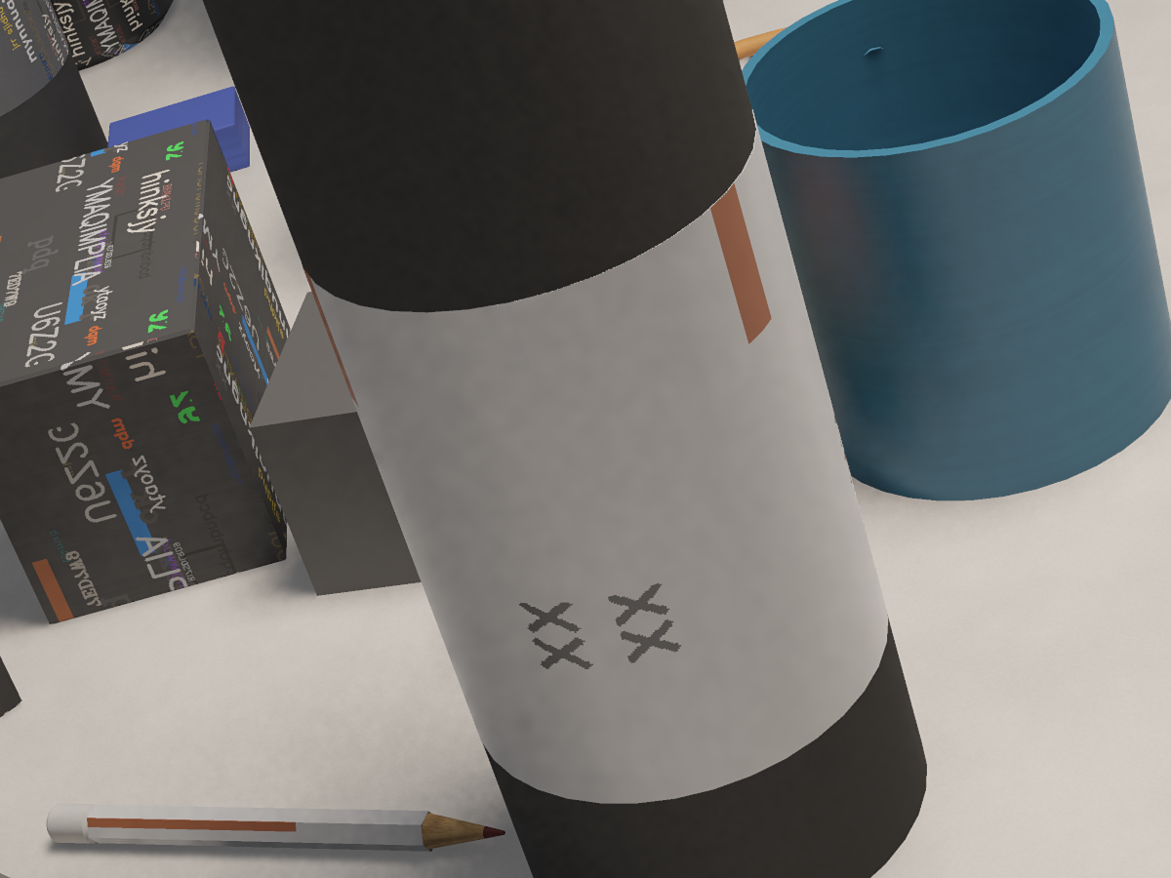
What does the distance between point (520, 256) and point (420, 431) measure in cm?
4.6

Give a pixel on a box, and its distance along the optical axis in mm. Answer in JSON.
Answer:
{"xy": [134, 375], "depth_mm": 696}

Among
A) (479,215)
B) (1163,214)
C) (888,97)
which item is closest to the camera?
(479,215)

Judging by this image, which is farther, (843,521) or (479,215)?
(843,521)

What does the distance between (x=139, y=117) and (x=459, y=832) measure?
41.0cm

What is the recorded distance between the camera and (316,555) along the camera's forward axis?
27.73 inches

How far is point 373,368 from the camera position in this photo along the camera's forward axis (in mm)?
510

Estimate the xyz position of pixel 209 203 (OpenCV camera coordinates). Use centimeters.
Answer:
(-10.1, -6.3, 75.8)

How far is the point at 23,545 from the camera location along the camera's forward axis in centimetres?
72.0

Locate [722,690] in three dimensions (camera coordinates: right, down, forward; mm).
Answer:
(26, 48, 534)

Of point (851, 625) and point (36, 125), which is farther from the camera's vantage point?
point (36, 125)

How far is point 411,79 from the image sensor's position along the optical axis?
46.4 centimetres

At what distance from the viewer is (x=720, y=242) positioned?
49.9cm

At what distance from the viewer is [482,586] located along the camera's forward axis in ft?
1.74

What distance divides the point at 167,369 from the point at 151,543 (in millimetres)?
52

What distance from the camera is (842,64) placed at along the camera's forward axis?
0.70 m

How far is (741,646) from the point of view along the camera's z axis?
53.1cm

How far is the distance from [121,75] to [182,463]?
1.158ft
